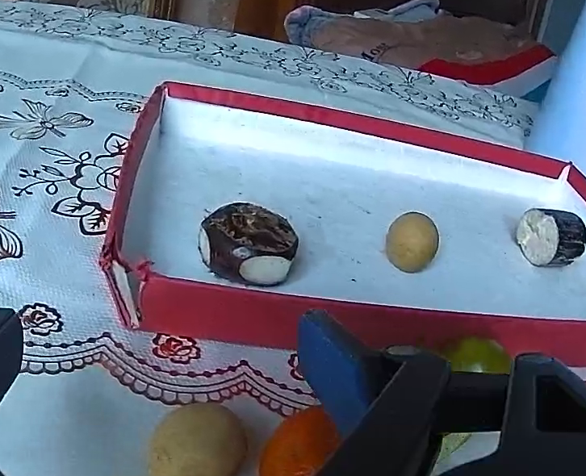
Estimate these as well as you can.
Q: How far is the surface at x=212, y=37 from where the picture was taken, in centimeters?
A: 61.0 centimeters.
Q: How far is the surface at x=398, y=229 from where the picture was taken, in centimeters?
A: It's 30.4 centimeters away.
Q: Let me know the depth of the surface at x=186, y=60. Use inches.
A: Depth: 20.4 inches.
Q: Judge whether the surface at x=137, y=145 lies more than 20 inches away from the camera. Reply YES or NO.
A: NO
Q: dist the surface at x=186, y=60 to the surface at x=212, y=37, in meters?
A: Just about 0.105 meters.
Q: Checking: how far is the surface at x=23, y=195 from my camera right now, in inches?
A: The camera is 10.8 inches from the surface at x=23, y=195.
